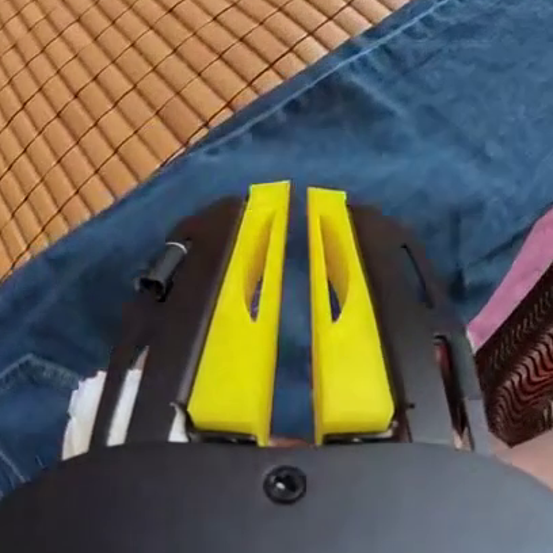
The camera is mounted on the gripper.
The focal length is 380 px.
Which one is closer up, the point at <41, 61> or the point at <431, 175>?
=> the point at <431, 175>
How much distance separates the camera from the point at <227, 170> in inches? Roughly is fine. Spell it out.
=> ten inches
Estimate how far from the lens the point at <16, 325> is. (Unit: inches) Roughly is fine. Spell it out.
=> ten inches
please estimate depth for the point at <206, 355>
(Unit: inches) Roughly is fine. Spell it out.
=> three inches
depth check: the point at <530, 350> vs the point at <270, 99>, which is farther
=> the point at <530, 350>
